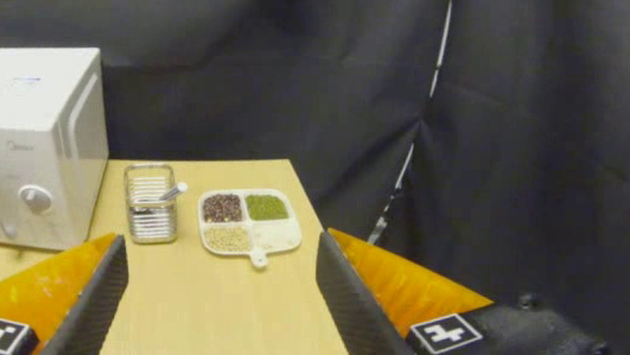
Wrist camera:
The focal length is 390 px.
Q1. The spot at column 354, row 51 or the food tray located at column 252, row 220, which one's closer?
A1. food tray located at column 252, row 220

Q2. The spot at column 396, row 273 or the spot at column 223, row 273, which one's closer?
A2. spot at column 396, row 273

Q3. The spot at column 285, row 156 or the spot at column 253, row 302, which one's closer?
A3. spot at column 253, row 302

Q4. The spot at column 172, row 285 or the spot at column 376, row 321, which one's closer?
A4. spot at column 376, row 321

